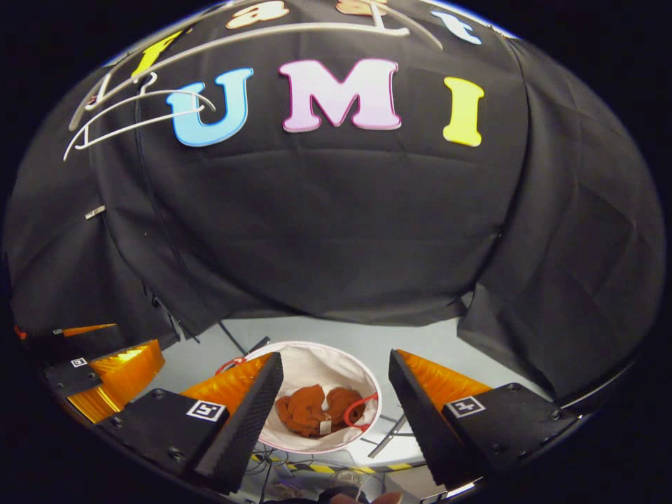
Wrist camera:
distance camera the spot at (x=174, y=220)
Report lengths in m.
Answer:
Around 0.696 m.
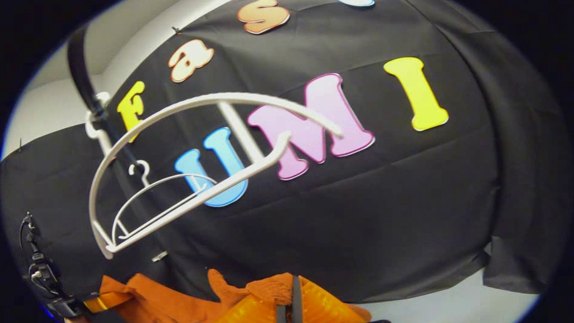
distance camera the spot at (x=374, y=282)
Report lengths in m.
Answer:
Around 0.683 m.
